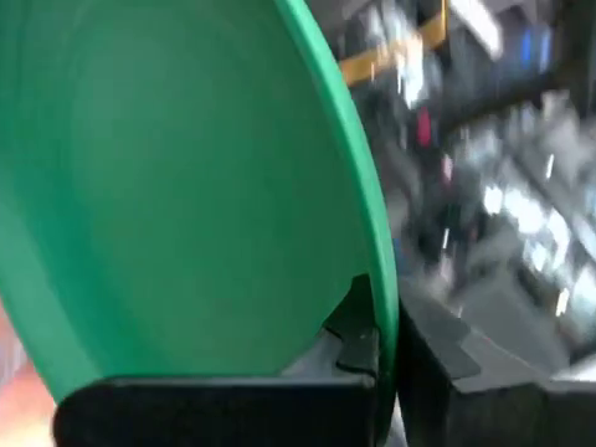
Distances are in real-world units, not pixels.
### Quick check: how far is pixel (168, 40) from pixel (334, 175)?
0.070 m

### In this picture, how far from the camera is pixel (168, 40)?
0.127 m

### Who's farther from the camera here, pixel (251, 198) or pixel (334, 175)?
Pixel (251, 198)

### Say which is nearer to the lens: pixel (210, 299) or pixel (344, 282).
Pixel (344, 282)

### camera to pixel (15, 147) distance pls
0.173 m

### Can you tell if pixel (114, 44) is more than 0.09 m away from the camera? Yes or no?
Yes

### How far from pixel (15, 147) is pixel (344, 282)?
0.149 m

